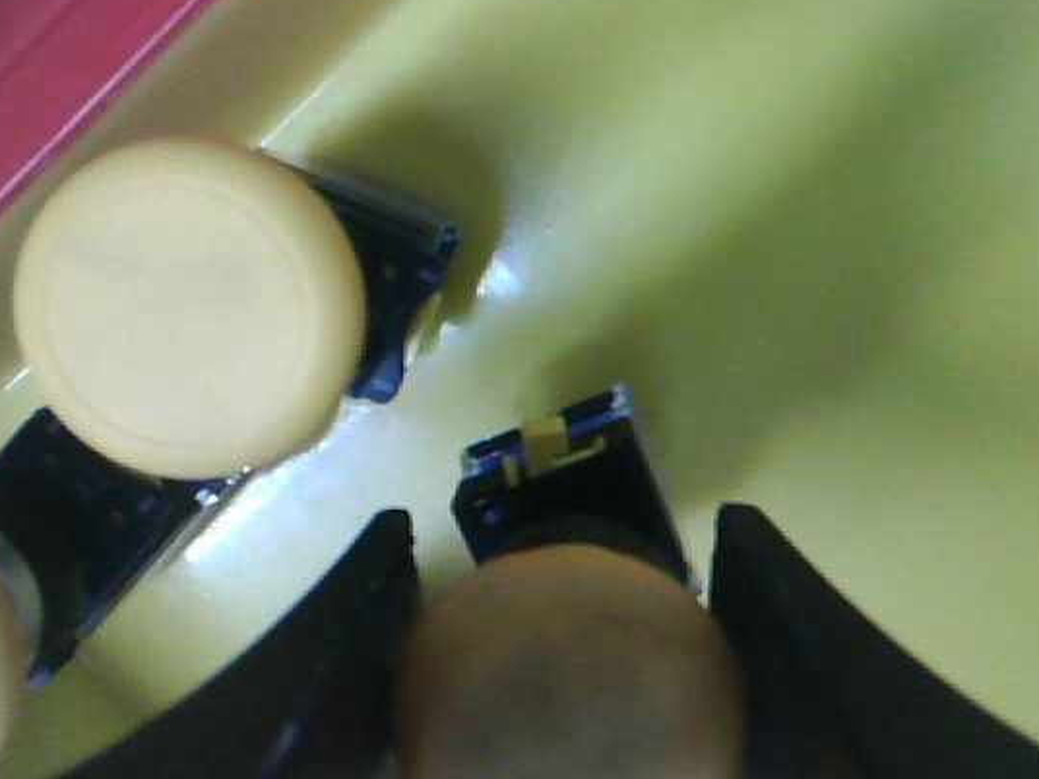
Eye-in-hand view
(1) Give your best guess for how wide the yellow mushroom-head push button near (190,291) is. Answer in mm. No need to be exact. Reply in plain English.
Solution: Close to 40 millimeters.
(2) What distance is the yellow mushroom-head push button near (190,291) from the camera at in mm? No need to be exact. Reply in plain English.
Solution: Somewhere near 109 millimeters.
